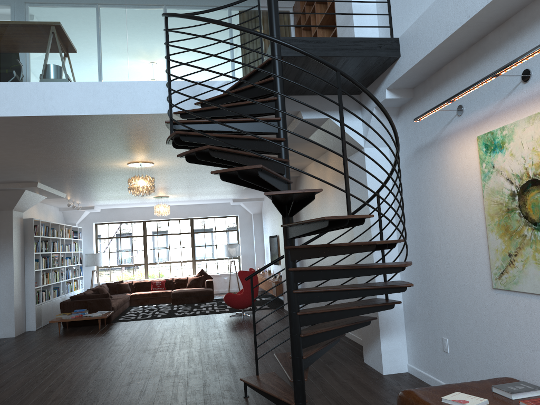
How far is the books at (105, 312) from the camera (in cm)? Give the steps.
Edge pixels: (96, 312), (113, 312)
Physical size ≈ 35.0 cm
Size in pixels = 113 − 96 = 17 px
Focal length ≈ 470 px
Depth = focal length × physical size ÷ size in pixels = 470 × 35.0 ÷ 17 = 967.6 cm
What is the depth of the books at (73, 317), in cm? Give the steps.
Edge pixels: (61, 317), (84, 315)
Physical size ≈ 47.2 cm
Size in pixels = √((84 − 61)² + (317 − 315)²) = 23 px
Depth = focal length × physical size ÷ size in pixels = 470 × 47.2 ÷ 23 = 964.5 cm
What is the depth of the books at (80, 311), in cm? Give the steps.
Edge pixels: (72, 312), (88, 312)
Physical size ≈ 34.2 cm
Size in pixels = 88 − 72 = 16 px
Depth = focal length × physical size ÷ size in pixels = 470 × 34.2 ÷ 16 = 1004.6 cm
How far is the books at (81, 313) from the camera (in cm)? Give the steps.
Edge pixels: (72, 314), (87, 312)
Physical size ≈ 33.3 cm
Size in pixels = √((87 − 72)² + (314 − 312)²) = 15 px
Depth = focal length × physical size ÷ size in pixels = 470 × 33.3 ÷ 15 = 1043.4 cm
